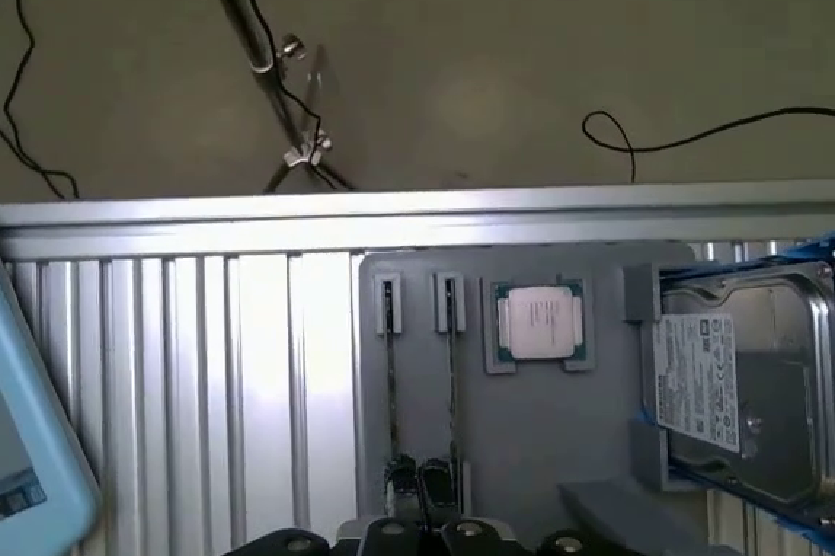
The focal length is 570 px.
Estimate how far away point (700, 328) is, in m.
0.275
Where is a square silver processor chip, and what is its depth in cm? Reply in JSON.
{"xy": [540, 323], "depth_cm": 33.2}
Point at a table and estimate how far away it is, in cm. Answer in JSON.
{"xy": [226, 393], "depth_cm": 35.5}
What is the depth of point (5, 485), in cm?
31.5
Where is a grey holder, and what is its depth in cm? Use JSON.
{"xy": [544, 437], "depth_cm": 34.3}
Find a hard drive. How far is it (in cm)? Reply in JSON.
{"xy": [733, 393], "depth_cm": 24.9}
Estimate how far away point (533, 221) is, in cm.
36.1
